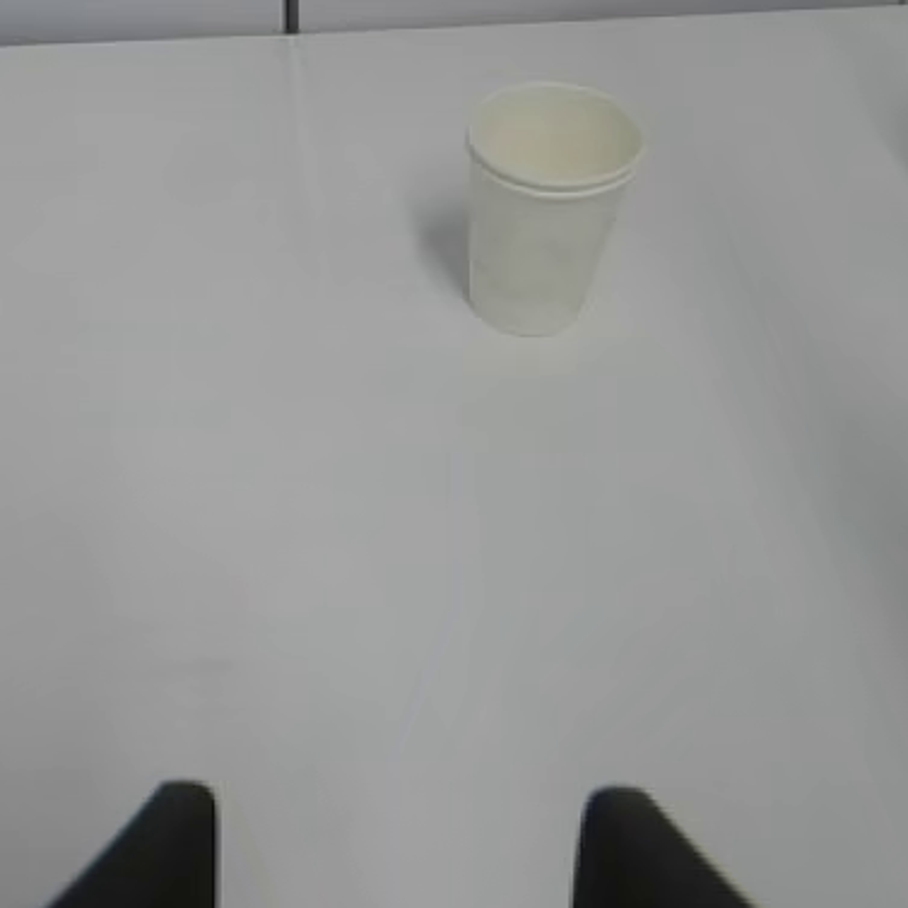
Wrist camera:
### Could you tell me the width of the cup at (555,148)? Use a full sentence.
The real-world width of the cup at (555,148) is close to 0.059 m.

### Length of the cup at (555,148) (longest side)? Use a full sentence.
Tip to tip, the cup at (555,148) measures about 0.103 m.

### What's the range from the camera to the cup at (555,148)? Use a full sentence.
The camera's distance to the cup at (555,148) comes out to 0.507 m.

